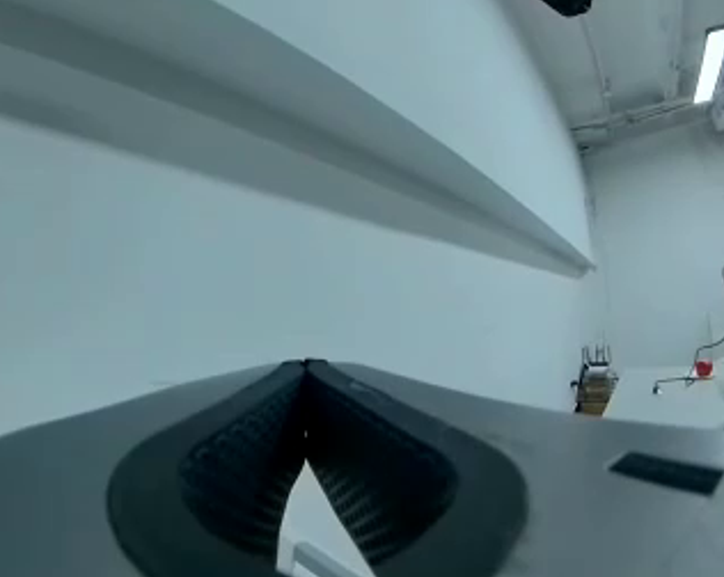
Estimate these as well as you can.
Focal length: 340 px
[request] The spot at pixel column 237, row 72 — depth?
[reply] 38 cm
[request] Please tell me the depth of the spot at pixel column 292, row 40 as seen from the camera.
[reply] 33 cm
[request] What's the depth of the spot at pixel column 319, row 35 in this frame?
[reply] 37 cm
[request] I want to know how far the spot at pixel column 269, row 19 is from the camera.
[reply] 30 cm
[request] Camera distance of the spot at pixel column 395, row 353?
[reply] 80 cm
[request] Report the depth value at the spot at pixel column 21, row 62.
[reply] 21 cm
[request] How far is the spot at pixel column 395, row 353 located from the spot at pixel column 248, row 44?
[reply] 67 cm
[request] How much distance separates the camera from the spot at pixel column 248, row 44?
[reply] 33 cm
